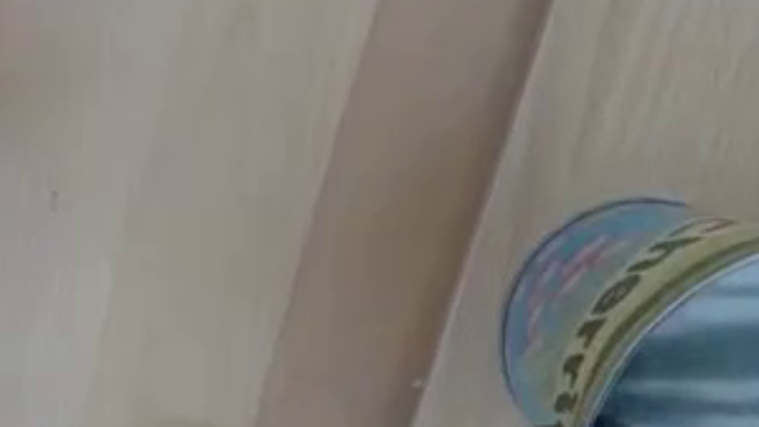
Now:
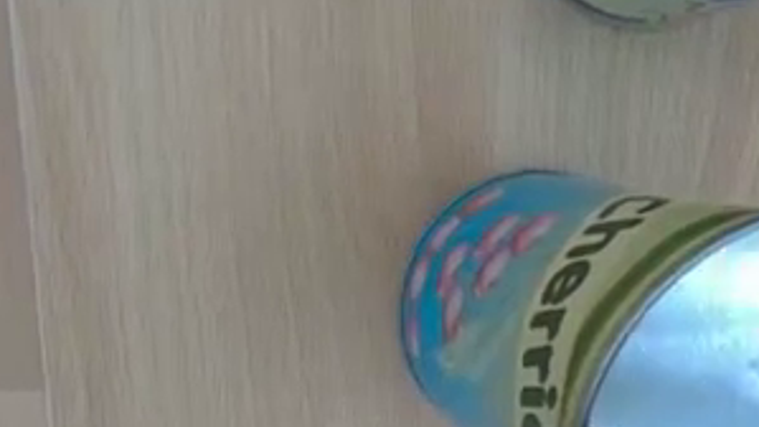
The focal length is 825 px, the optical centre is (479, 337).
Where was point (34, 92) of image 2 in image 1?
[438, 403]
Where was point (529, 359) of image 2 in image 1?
moved
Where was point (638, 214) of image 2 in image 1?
moved
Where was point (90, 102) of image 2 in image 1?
[483, 424]
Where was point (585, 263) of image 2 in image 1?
moved
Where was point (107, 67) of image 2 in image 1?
[511, 399]
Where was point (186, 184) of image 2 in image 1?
out of view
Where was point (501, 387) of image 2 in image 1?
moved
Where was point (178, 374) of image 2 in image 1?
out of view
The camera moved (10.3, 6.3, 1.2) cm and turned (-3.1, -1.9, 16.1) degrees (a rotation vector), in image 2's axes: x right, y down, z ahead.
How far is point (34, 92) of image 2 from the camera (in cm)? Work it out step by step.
Match in image 1: (438, 403)
Lens distortion: small
Corrected for the turn = (438, 403) rotated by (3.1, 1.9, -16.1) degrees = (479, 364)
Disparity in x = 479 - 34 = 445 px
Pixels from centre = 479 - 479 = 0 px
Depth = (focal length · move right - pixels from centre · move ahead) / disparity = (825 · 10.3 - 0 · 1.2) / 445 = (8497.5 - 0) / 445 = 8497.5 / 445 = 19.1 cm
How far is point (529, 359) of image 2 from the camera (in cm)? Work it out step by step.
Match in image 1: it moved, so can't triangulate
Depth by eye ≈ 12.8 cm
